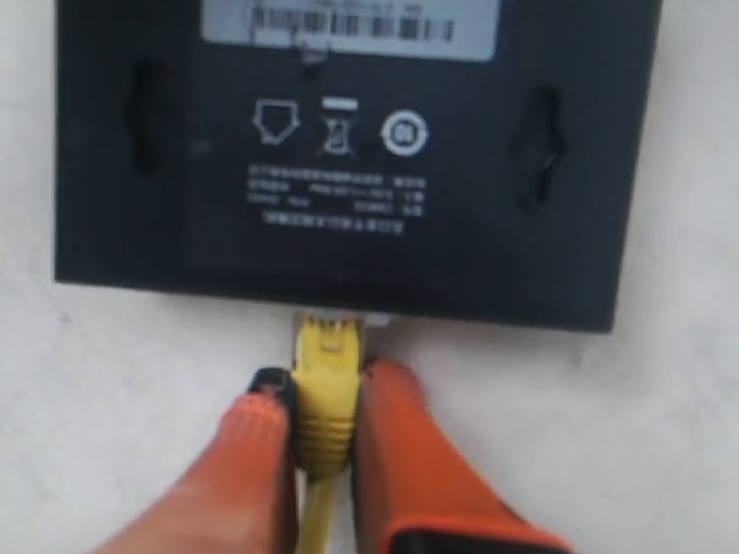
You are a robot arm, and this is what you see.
The camera is separated from the point at [491, 414] by 13.6 cm.
The camera is separated from the point at [315, 239] by 10.3 cm.
The camera is separated from the point at [341, 44] by 9.5 cm.
The camera is separated from the point at [593, 64] by 9.7 cm.
